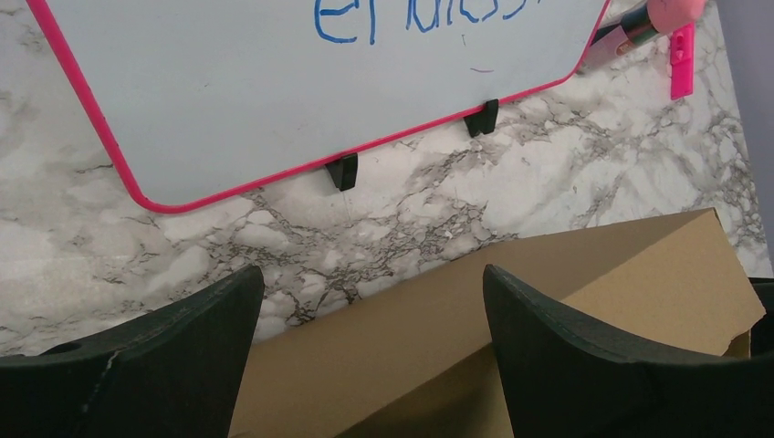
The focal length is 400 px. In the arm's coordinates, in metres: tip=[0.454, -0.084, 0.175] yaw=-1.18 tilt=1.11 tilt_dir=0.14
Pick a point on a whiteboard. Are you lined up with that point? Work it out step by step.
Whiteboard: at (235, 88)
Spot straight below the gripper: (281, 283)
Gap right in the picture ≈ -0.047 m
Gap up in the picture ≈ 0.101 m
Picture right, in the arm's axes = (cos(yaw), sin(yaw)) = (cos(-1.18), sin(-1.18)) = (0.381, -0.925)
Picture up, in the arm's axes = (-sin(yaw), cos(yaw)) = (0.925, 0.381)
Move = gap right · picture right + gap up · picture up = -0.047 · (0.381, -0.925) + 0.101 · (0.925, 0.381) = (0.076, 0.082) m
New position = tip + move = (0.454, -0.084) + (0.076, 0.082) = (0.530, -0.002) m
Distance to move = √(0.076² + 0.082²) = 0.112 m
Lined up (within 0.02 m)? 0.112 ≥ 0.02, so no
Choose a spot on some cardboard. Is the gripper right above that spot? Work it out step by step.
Cardboard: at (382, 371)
Spot straight below the gripper: (281, 283)
Gap right in the picture ≈ 0.003 m
Gap up in the picture ≈ -0.035 m
Picture right, in the arm's axes = (cos(yaw), sin(yaw)) = (cos(-1.18), sin(-1.18)) = (0.381, -0.925)
Picture up, in the arm's axes = (-sin(yaw), cos(yaw)) = (0.925, 0.381)
Move = gap right · picture right + gap up · picture up = 0.003 · (0.381, -0.925) + (-0.035) · (0.925, 0.381) = (-0.031, -0.016) m
New position = tip + move = (0.454, -0.084) + (-0.031, -0.016) = (0.423, -0.100) m
Distance to move = √((-0.031)² + (-0.016)²) = 0.035 m
Lined up (within 0.02 m)? 0.035 ≥ 0.02, so no
